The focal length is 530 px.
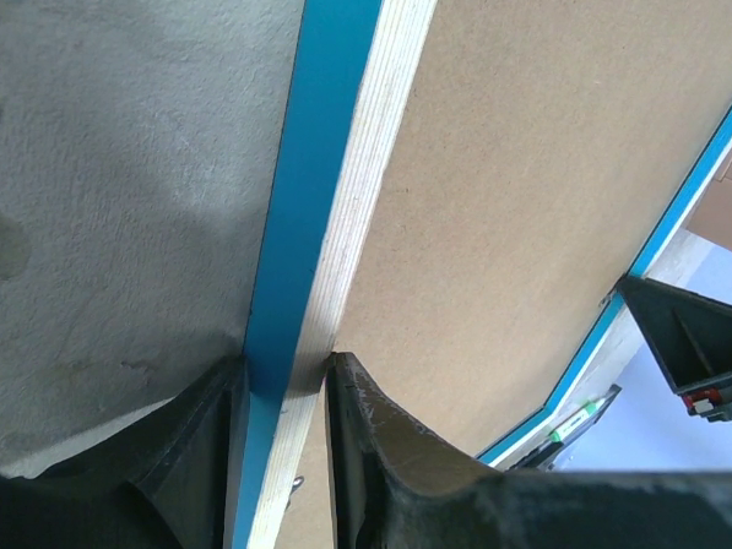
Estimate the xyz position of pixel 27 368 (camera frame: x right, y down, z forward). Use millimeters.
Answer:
(-68, 19, 100)

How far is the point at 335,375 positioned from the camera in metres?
0.134

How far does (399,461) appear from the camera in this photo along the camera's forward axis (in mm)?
75

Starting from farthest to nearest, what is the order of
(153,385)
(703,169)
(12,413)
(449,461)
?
(703,169), (153,385), (12,413), (449,461)

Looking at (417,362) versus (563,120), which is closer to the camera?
(563,120)

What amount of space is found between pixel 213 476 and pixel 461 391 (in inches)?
8.67

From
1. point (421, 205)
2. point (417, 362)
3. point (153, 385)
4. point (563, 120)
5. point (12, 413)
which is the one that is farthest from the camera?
point (417, 362)

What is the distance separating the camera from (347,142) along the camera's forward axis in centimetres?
10.8

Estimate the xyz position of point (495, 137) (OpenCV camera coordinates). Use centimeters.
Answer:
(4.2, -4.4, 17.6)

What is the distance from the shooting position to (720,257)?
0.718 metres

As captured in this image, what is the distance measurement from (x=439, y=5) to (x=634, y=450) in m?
0.859

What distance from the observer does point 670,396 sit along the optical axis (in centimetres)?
78.3

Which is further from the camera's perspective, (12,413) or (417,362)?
(417,362)

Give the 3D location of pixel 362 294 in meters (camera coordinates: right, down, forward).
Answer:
(-0.002, 0.006, 0.170)

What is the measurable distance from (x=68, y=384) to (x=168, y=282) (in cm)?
3.1

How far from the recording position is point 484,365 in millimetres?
299

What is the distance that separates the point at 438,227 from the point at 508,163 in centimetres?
3.6

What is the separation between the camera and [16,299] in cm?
9.1

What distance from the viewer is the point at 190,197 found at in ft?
0.347

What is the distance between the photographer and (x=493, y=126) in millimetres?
171

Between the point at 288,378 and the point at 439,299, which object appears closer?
the point at 288,378

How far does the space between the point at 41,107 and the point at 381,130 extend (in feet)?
0.214

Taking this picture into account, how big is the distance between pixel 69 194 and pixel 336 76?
0.055 metres
